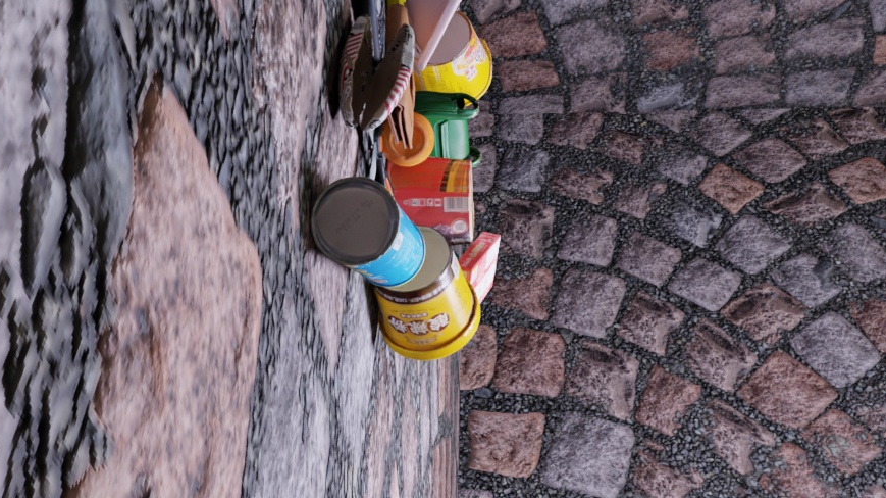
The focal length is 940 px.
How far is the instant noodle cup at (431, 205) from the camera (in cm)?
122.6
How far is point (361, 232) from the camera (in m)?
0.774
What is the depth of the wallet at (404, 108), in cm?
105.3
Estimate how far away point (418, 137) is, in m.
1.134
